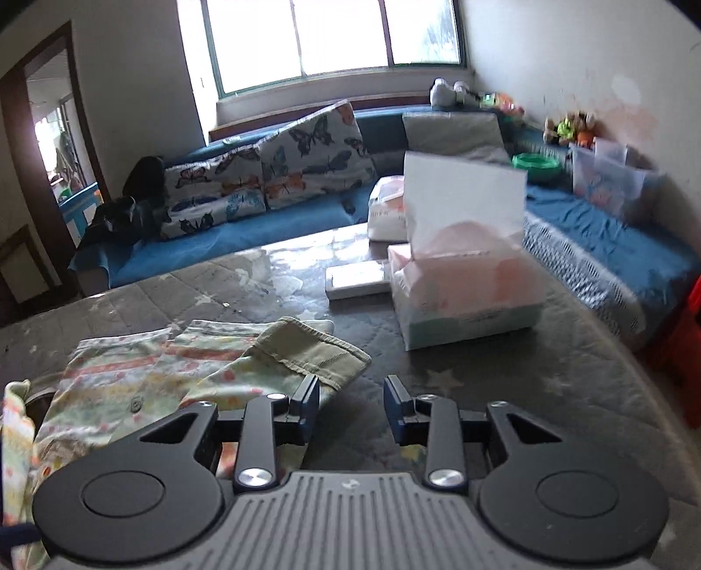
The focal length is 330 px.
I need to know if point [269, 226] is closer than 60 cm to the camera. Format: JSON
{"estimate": false}
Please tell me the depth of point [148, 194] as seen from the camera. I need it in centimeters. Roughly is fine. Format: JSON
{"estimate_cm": 150}
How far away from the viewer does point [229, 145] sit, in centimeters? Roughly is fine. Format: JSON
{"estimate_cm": 159}
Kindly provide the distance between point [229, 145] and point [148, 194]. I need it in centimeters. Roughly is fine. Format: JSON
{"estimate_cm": 53}
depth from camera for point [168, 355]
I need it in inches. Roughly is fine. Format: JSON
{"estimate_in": 11}
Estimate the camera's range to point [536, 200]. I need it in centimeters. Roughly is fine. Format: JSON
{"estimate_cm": 118}
